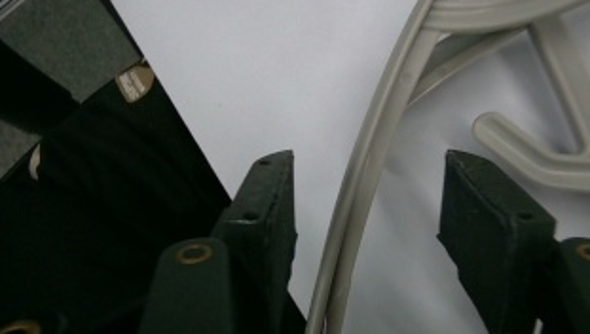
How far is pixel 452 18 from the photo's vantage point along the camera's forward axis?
12.3 cm

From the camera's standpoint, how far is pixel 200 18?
17.5cm

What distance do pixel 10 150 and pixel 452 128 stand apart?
1254 mm

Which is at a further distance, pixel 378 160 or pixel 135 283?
pixel 135 283

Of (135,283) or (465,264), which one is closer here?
(465,264)

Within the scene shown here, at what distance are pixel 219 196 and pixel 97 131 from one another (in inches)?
3.78

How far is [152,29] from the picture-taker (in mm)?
181

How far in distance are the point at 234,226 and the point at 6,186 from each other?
232mm

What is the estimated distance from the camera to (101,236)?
0.772ft

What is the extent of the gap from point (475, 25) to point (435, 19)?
0.01 metres

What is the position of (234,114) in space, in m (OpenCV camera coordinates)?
(-0.023, -0.020, 0.162)

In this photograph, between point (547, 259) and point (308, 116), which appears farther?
point (308, 116)

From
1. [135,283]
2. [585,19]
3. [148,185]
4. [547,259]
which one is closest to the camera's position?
[547,259]

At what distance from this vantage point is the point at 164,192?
0.27 metres

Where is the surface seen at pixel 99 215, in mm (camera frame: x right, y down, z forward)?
(-113, 28, 252)

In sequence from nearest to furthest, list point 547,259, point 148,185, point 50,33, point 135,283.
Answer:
1. point 547,259
2. point 135,283
3. point 148,185
4. point 50,33

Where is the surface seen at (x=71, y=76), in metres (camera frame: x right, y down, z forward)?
(-0.559, -0.227, 1.084)

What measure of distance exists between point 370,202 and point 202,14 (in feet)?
0.35

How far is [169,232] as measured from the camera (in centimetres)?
25.8

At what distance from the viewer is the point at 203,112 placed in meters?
0.17

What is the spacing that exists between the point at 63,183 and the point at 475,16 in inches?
10.33

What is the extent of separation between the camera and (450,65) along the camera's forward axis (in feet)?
0.44

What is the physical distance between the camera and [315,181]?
0.483 ft
